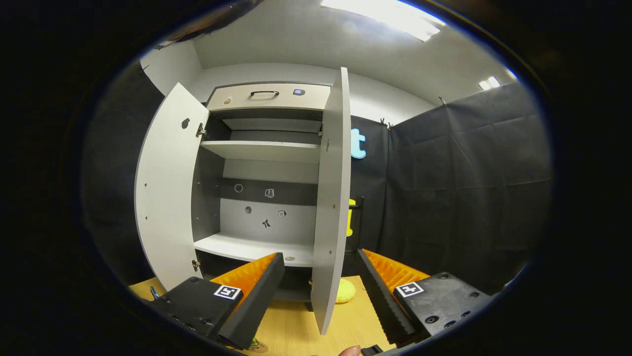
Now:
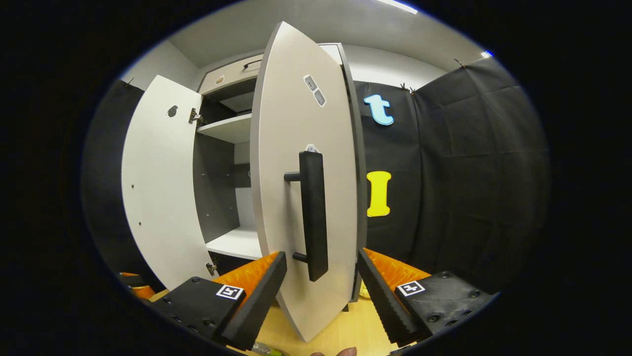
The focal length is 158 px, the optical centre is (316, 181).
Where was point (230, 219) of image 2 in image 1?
[213, 225]
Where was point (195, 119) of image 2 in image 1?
[201, 134]
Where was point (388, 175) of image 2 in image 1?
[354, 203]
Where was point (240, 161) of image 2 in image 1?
[228, 175]
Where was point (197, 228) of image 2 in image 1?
[189, 228]
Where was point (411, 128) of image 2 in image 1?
[381, 163]
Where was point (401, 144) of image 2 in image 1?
[369, 176]
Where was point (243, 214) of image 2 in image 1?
[224, 222]
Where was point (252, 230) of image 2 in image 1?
[233, 236]
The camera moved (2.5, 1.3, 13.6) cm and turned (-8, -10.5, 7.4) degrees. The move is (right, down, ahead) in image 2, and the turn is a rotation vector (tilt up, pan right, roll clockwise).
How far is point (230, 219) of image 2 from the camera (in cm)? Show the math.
Same point in image 1: (213, 225)
Lens distortion: too large to triangulate
Depth by eye ~ 60.5 cm
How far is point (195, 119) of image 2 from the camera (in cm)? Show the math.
Same point in image 1: (201, 134)
Lens distortion: too large to triangulate
Depth by eye ~ 37.7 cm
